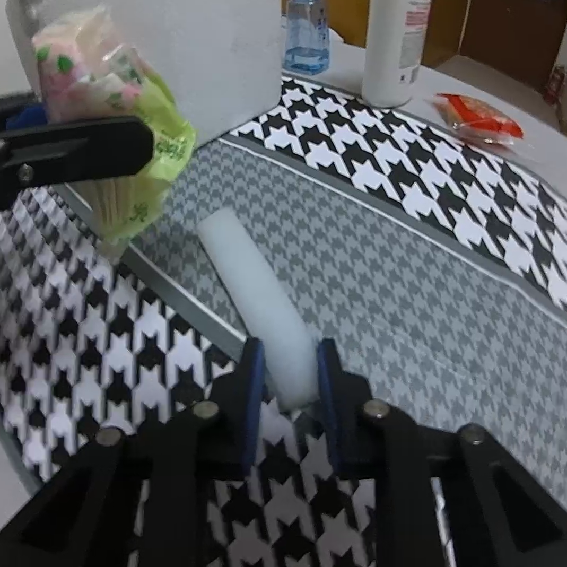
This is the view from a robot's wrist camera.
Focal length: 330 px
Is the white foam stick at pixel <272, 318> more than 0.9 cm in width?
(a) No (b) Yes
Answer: (b)
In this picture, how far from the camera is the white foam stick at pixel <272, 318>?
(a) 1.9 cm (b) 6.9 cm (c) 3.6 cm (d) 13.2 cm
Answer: (d)
